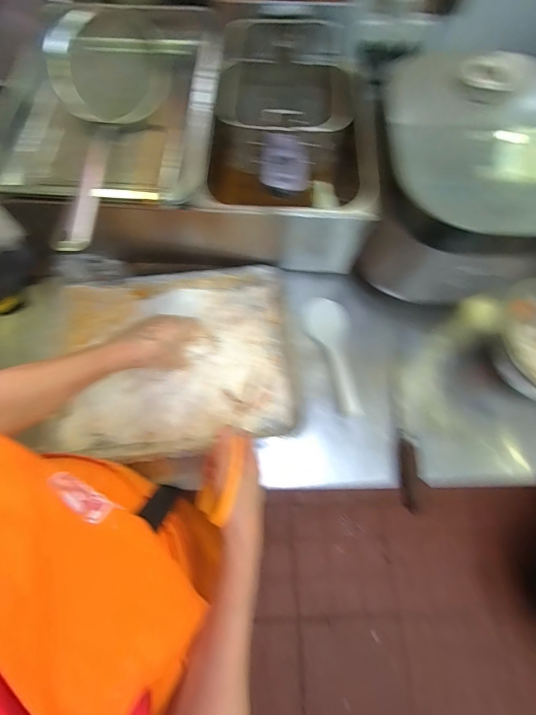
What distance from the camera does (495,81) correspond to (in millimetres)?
452

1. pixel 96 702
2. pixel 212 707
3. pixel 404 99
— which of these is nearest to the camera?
pixel 96 702

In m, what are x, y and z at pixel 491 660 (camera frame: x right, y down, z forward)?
(0.657, 0.869, 1.284)

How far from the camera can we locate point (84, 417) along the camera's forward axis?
1.902ft

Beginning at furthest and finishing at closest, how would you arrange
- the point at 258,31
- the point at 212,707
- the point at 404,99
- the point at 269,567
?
the point at 269,567, the point at 258,31, the point at 404,99, the point at 212,707

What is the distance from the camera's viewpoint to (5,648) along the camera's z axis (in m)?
0.203

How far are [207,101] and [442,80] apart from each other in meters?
0.330

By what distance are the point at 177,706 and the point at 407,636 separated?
1232mm

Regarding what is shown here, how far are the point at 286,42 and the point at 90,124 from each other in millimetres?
344

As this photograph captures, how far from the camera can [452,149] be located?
443mm

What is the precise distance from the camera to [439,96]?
1.521ft

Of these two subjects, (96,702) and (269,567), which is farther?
(269,567)

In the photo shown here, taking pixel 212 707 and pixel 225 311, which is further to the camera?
pixel 225 311

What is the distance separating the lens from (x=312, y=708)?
130.3 centimetres

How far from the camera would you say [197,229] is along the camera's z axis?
0.574 m

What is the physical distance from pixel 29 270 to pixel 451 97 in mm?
720

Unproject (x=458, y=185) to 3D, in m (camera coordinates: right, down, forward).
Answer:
(0.229, -0.215, 0.429)

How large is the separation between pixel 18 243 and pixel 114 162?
9.02 inches

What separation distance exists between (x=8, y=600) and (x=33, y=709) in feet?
0.169

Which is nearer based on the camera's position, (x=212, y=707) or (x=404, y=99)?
(x=212, y=707)

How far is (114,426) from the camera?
1.895ft

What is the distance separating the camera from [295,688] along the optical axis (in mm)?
1204

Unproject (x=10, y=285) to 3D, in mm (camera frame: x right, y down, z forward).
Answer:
(-462, -137, 627)
